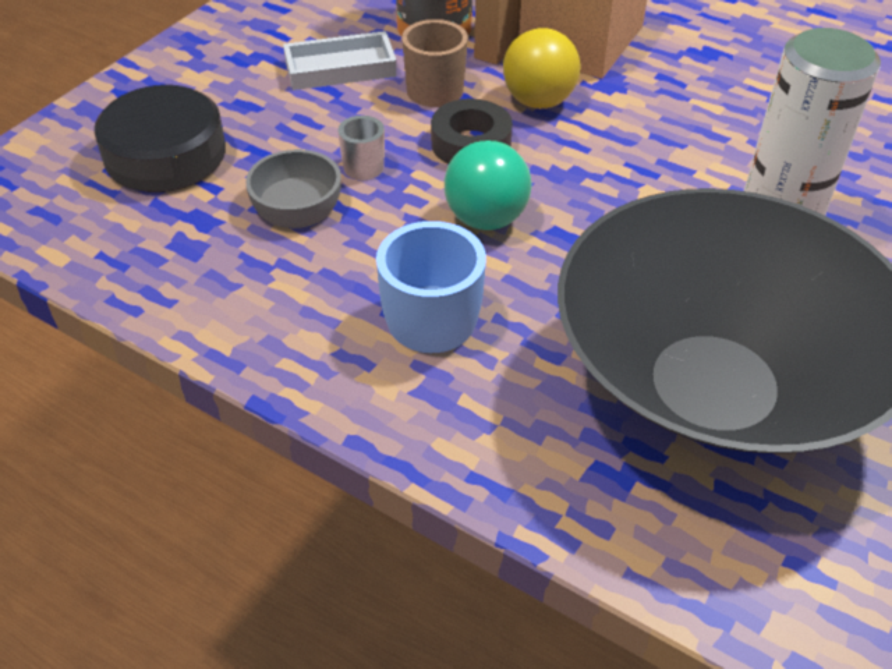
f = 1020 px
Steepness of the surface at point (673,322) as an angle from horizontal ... 44°
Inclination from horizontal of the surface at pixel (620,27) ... 90°
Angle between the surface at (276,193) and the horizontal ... 1°
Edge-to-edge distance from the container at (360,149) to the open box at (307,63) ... 4 inches
